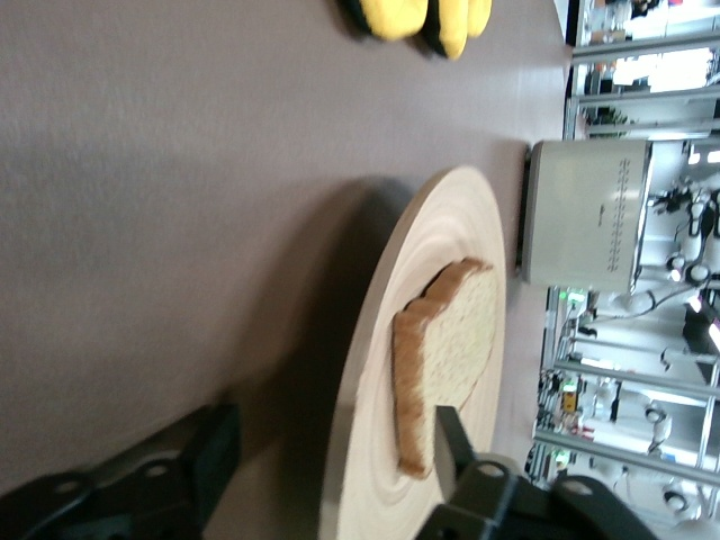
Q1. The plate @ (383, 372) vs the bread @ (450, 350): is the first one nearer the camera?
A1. Yes

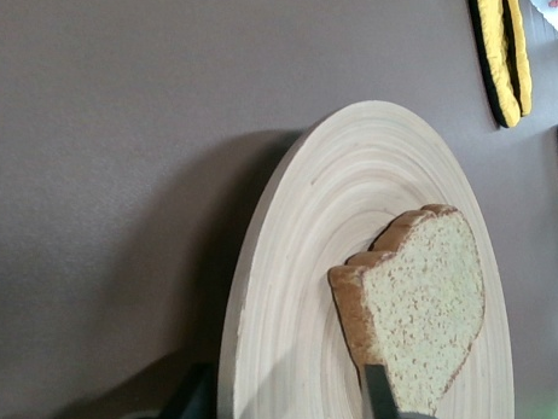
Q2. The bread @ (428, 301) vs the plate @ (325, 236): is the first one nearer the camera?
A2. No

